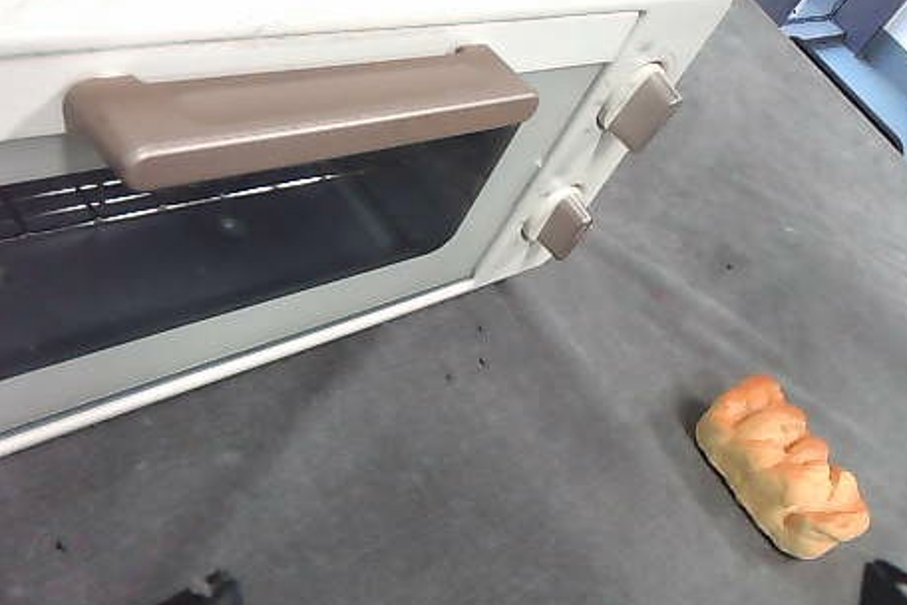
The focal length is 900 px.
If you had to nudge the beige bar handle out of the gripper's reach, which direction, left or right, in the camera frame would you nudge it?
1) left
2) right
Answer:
1)
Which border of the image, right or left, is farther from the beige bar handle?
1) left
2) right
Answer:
2)
